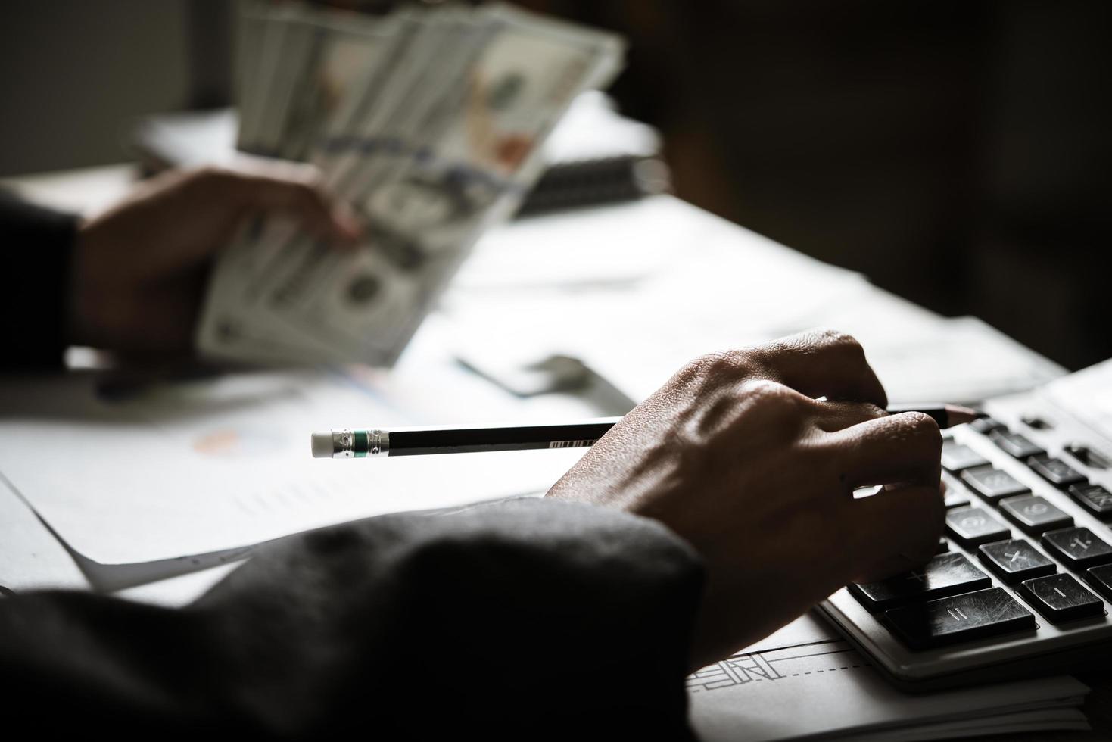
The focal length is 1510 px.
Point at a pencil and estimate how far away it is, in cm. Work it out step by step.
Position in the image: (523, 438)
Opposite edges: (312, 448), (979, 415)
Size in pixels = √((979 − 312)² + (448 − 415)²) = 668 px
True size ≈ 17.5 cm
Distance from the camera = focal length × true size ÷ size in pixels = 1510 × 17.5 ÷ 668 = 39.6 cm
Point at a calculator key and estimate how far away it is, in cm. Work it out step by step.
Position in the image: (959, 618)
Opposite edges: (889, 626), (1030, 611)
Size in pixels = √((1030 − 889)² + (626 − 611)²) = 142 px
True size ≈ 3.3 cm
Distance from the camera = focal length × true size ÷ size in pixels = 1510 × 3.3 ÷ 142 = 35.1 cm
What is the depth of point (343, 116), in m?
0.591
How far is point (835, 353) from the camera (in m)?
0.395
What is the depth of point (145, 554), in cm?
39.6
